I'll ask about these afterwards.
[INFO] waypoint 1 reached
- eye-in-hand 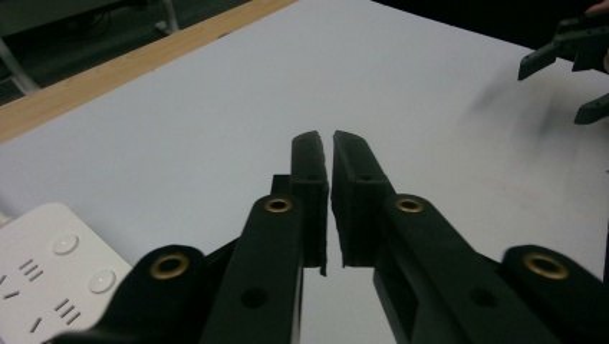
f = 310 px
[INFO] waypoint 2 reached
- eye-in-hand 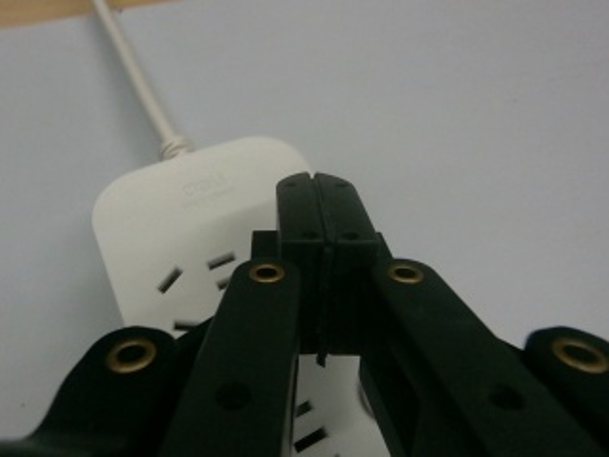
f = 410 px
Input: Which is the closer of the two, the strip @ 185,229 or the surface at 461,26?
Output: The strip @ 185,229.
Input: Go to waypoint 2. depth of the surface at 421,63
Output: 22.8 centimetres.
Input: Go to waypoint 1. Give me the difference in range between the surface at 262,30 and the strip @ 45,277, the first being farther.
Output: 29.5 centimetres.
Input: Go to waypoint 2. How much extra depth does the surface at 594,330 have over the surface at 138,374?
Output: 9.7 centimetres.
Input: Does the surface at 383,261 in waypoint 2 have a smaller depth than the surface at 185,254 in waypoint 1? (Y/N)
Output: N.
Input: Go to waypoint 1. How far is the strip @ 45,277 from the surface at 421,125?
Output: 35.9 centimetres.
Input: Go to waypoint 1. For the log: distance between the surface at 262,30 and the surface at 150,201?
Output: 33.7 centimetres.
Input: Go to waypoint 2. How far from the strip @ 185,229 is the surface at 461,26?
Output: 22.5 centimetres.
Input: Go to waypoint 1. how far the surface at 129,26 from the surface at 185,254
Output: 222.0 centimetres.
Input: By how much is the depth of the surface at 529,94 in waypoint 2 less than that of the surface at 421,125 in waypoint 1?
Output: 13.1 centimetres.
